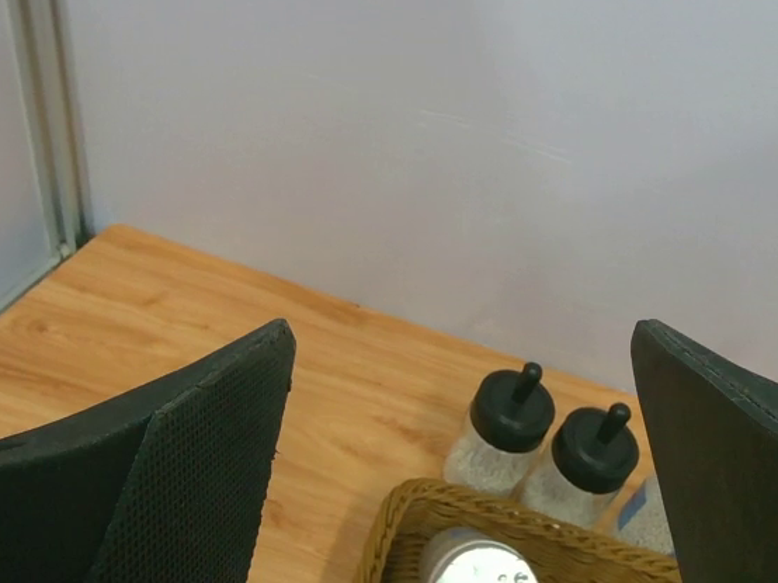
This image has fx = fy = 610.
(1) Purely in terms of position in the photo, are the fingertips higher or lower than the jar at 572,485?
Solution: In the photo, the fingertips appear higher than the jar at 572,485.
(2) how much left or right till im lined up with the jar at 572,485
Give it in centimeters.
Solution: The horizontal offset in the image from the tool tip to the jar at 572,485 is 7.5cm right.
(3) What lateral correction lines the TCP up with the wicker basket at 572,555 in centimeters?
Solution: The left/right displacement of the wicker basket relative to the tool tip is 7.6cm right.
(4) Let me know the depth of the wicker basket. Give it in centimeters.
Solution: The wicker basket sits 44.5cm from the camera.
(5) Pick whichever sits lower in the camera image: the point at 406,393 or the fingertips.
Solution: In the camera image, the point at 406,393 appears lower than the fingertips.
